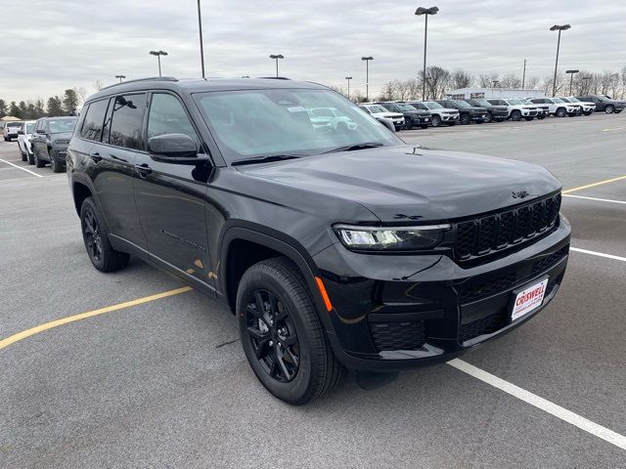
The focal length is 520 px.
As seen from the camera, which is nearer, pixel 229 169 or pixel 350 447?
pixel 350 447

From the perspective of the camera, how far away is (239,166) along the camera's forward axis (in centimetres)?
320

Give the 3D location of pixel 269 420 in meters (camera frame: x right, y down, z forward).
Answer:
(-0.24, 1.03, 2.87)

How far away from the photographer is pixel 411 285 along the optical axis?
2355mm

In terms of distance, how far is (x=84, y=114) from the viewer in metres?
5.59

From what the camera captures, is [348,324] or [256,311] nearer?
[348,324]

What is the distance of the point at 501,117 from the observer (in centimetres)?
3844

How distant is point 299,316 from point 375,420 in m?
0.75

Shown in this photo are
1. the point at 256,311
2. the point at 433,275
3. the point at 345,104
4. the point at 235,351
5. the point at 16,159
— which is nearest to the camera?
the point at 433,275

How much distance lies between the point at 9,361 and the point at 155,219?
1402mm

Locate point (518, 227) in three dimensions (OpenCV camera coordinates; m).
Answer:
(1.11, -0.04, 2.78)

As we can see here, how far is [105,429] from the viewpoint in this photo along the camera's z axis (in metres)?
2.83

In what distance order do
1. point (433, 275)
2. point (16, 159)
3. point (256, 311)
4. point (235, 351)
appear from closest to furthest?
1. point (433, 275)
2. point (256, 311)
3. point (235, 351)
4. point (16, 159)

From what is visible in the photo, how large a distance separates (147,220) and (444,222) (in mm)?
2574

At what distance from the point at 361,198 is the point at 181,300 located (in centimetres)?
270

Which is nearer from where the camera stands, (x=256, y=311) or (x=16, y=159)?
(x=256, y=311)

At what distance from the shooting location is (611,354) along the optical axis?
3430mm

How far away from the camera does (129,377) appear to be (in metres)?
3.36

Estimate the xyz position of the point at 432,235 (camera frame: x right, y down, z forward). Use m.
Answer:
(0.56, 0.01, 2.42)

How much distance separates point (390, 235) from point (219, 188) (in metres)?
1.23

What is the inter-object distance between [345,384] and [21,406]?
194 centimetres

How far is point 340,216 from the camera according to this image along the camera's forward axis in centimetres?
245

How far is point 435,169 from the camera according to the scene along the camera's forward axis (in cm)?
298
